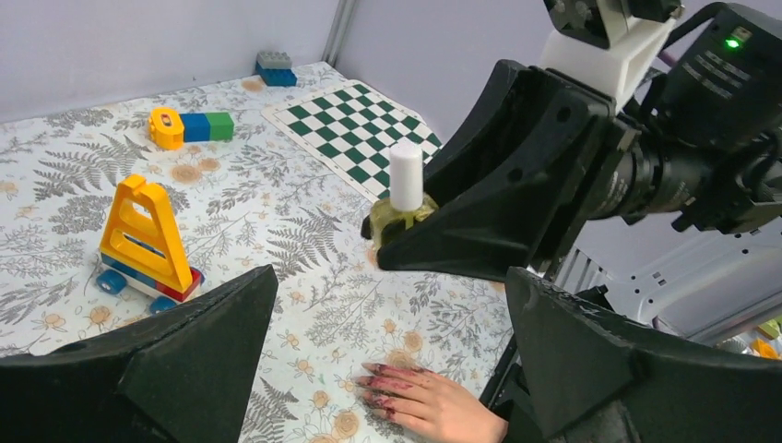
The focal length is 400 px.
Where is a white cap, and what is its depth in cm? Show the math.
Pixel: (406, 157)
Endpoints: (406, 138), (406, 211)
Apparent size = 211 - 138 = 73 px
Real size: about 3.5 cm
Depth = focal length * real size / apparent size = 400 * 3.5 / 73 = 19.2 cm
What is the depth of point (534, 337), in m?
0.117
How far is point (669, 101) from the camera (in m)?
0.210
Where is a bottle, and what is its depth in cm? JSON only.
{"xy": [403, 209], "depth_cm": 19.4}
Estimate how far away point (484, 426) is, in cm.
45.4
